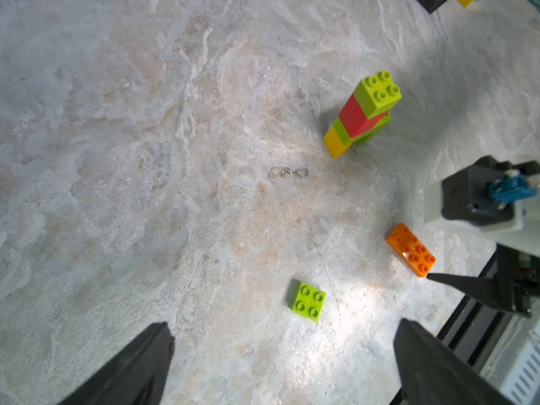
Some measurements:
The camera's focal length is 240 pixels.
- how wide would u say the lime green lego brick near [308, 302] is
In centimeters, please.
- 3.3cm.
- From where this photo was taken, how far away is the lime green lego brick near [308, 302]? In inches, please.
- 10.9in.
